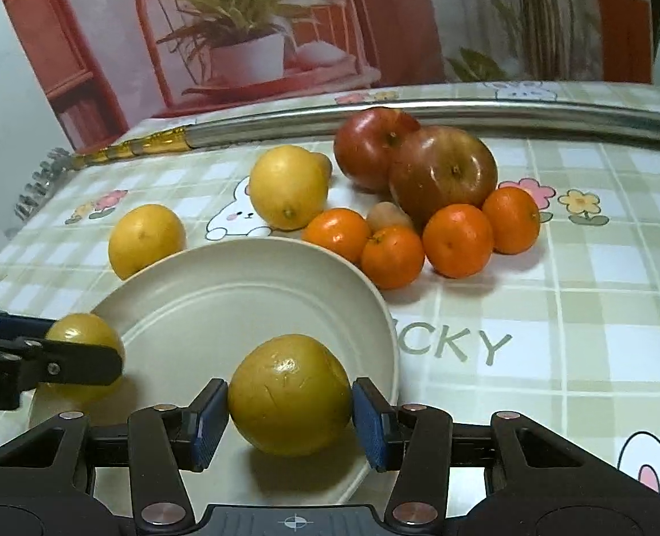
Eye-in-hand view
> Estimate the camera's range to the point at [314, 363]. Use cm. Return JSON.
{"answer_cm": 13.0}
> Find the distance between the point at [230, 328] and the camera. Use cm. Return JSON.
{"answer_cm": 23.2}
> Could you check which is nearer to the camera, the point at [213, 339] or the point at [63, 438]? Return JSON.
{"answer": "point at [63, 438]"}
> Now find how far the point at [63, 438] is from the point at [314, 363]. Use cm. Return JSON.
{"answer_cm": 7.8}
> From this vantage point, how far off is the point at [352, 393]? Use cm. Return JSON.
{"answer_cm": 13.1}
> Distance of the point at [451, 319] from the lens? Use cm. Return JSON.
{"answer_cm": 21.3}
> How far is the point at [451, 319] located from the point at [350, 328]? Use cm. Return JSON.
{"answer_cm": 5.3}
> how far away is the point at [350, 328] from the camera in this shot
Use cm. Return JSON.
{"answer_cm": 20.6}
